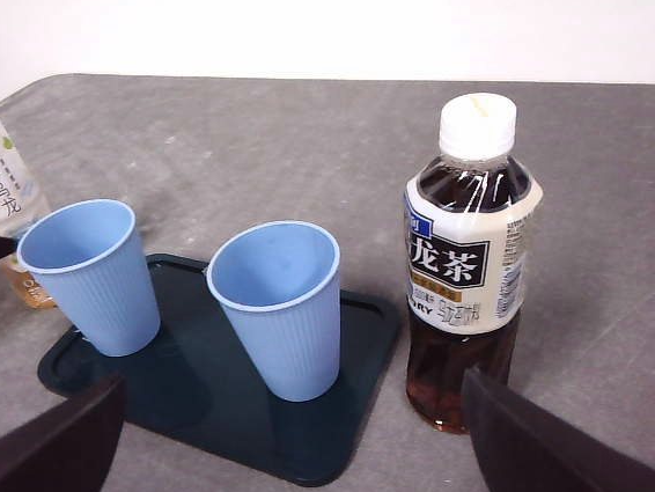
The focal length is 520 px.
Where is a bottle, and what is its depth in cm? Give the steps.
Location: (473, 198)
Edges: (407, 251), (523, 272)
Apparent size = sqrt((523 - 407)^2 + (272 - 251)^2) = 118 px
Physical size: about 5.4 cm
Depth = focal length * physical size / apparent size = 520 * 5.4 / 118 = 23.8 cm
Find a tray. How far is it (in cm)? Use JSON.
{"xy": [198, 393], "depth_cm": 38.3}
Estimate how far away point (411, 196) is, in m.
0.25
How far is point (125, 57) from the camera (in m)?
0.86
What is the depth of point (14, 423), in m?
0.39
